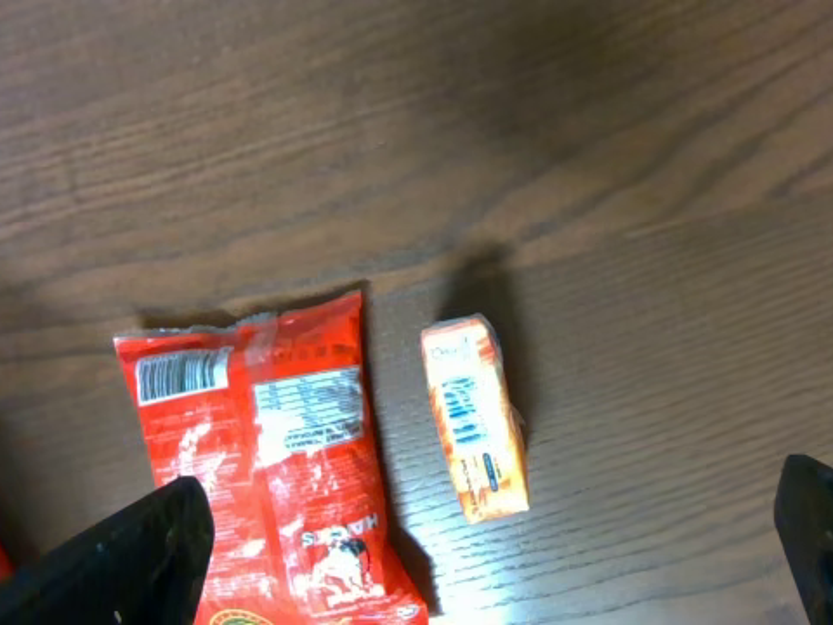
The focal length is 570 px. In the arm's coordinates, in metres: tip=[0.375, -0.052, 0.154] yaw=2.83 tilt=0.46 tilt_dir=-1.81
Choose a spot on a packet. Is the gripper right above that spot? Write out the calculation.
Packet: pixel (474, 414)
Going straight down, the gripper lands at: (491, 414)
Error right in the image ≈ -0.006 m
Error up in the image ≈ 0.000 m
Image right, in the arm's axes = (cos(yaw), sin(yaw)) = (cos(2.83), sin(2.83)) = (-0.952, 0.307)
Image up, in the arm's axes = (-sin(yaw), cos(yaw)) = (-0.307, -0.952)
Move = error right × image right + error up × image up = -0.006 × (-0.952, 0.307) + 0.000 × (-0.307, -0.952) = (0.006, -0.002) m
Goal = tip + move = (0.375, -0.052) + (0.006, -0.002) = (0.381, -0.054) m
Distance to move = √(0.006² + (-0.002)²) = 0.006 m
Lined up (within 0.02 m)? 0.006 < 0.02, so yes
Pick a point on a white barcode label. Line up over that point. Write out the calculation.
White barcode label: pixel (177, 374)
Going straight down, the gripper lands at: (491, 414)
Error right in the image ≈ -0.132 m
Error up in the image ≈ 0.012 m
Image right, in the arm's axes = (cos(yaw), sin(yaw)) = (cos(2.83), sin(2.83)) = (-0.952, 0.307)
Image up, in the arm's axes = (-sin(yaw), cos(yaw)) = (-0.307, -0.952)
Move = error right × image right + error up × image up = -0.132 × (-0.952, 0.307) + 0.012 × (-0.307, -0.952) = (0.122, -0.052) m
Goal = tip + move = (0.375, -0.052) + (0.122, -0.052) = (0.497, -0.104) m
Distance to move = √(0.122² + (-0.052)²) = 0.133 m
Lined up before moving (within 0.02 m)? 0.133 ≥ 0.02, so no
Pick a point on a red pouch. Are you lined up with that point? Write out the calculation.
Red pouch: pixel (247, 391)
Going straight down, the gripper lands at: (491, 414)
Error right in the image ≈ -0.101 m
Error up in the image ≈ 0.005 m
Image right, in the arm's axes = (cos(yaw), sin(yaw)) = (cos(2.83), sin(2.83)) = (-0.952, 0.307)
Image up, in the arm's axes = (-sin(yaw), cos(yaw)) = (-0.307, -0.952)
Move = error right × image right + error up × image up = -0.101 × (-0.952, 0.307) + 0.005 × (-0.307, -0.952) = (0.095, -0.036) m
Goal = tip + move = (0.375, -0.052) + (0.095, -0.036) = (0.470, -0.088) m
Distance to move = √(0.095² + (-0.036)²) = 0.102 m
Lined up (within 0.02 m)? 0.102 ≥ 0.02, so no
